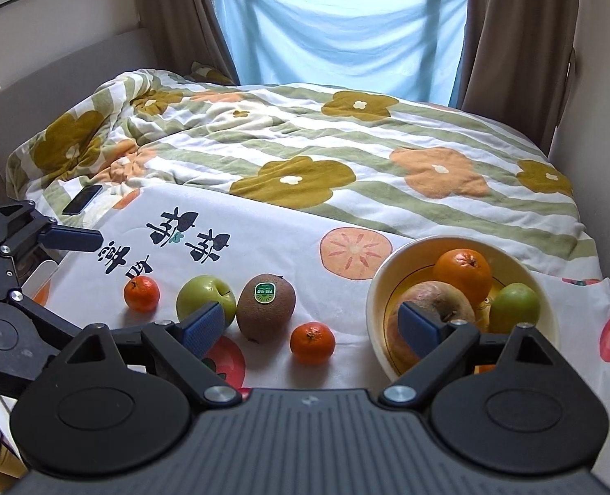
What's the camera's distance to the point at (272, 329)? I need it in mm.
Estimated at 251 mm.
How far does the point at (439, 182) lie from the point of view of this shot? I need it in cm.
Somewhere near 72.7 cm.
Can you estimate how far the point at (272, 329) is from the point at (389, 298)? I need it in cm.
11.3 cm or so.
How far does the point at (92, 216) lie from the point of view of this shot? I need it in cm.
About 66.6 cm from the camera.
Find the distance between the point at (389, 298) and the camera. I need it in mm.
Roughly 280 mm from the viewpoint.
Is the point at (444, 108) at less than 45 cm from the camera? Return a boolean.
False
